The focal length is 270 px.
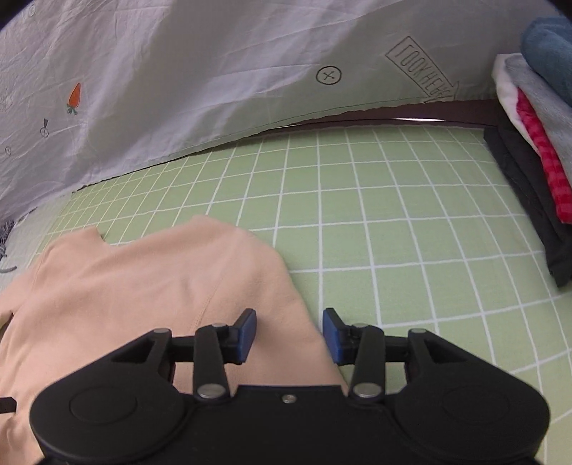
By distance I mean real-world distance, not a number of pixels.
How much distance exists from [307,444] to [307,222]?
0.652 ft

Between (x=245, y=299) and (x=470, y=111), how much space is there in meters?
0.398

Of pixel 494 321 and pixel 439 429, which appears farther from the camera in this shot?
pixel 494 321

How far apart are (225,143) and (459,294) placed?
35.6 centimetres

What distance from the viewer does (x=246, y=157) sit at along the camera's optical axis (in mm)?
325

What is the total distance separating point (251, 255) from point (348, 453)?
0.154 meters

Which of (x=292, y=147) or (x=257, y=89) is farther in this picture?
(x=292, y=147)

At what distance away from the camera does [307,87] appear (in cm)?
26.6

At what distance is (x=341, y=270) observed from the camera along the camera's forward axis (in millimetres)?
191

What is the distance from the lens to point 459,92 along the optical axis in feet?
0.860

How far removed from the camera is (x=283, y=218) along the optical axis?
0.779 ft

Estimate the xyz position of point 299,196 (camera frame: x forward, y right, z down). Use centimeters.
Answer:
(25.4, 0.7, -4.9)

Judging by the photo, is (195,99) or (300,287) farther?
(195,99)

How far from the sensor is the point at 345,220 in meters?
0.223

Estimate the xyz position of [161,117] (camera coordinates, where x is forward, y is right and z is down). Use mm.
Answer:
(331, -197, -197)

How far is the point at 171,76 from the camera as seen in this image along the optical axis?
27.8 cm

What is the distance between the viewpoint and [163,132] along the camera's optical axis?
0.350 metres
